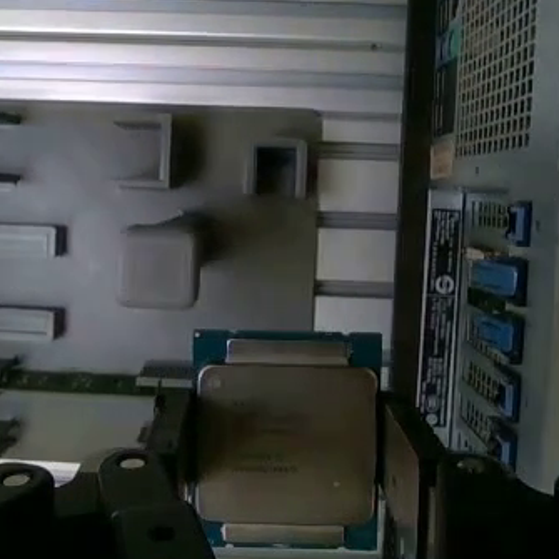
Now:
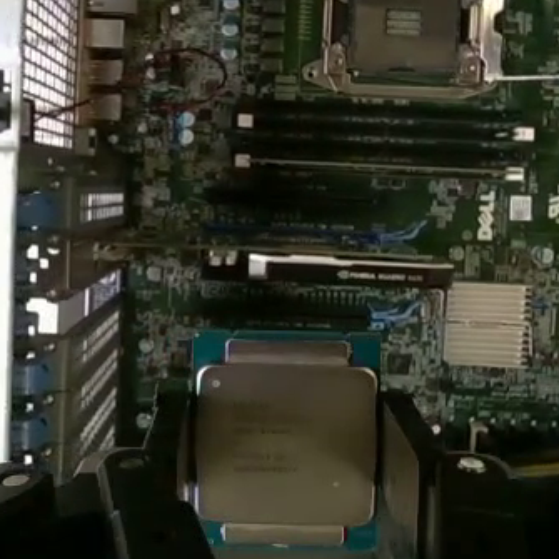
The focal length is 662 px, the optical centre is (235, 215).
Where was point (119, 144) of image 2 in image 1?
hidden
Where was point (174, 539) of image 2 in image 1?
on the gripper
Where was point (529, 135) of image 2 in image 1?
out of view
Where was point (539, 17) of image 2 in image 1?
out of view
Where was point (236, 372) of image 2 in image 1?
moved
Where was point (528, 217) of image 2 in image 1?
out of view
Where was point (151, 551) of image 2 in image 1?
on the gripper
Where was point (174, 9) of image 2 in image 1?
hidden
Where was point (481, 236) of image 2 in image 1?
out of view
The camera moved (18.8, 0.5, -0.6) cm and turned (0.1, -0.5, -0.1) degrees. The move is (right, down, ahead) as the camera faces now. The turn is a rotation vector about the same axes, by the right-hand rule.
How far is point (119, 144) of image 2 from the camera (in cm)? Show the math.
Same point in image 1: hidden, so can't triangulate
Estimated depth ≈ 35.4 cm
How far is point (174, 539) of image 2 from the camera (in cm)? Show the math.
Same point in image 1: it moves with the camera, so can't triangulate
Estimated depth ≈ 8.6 cm
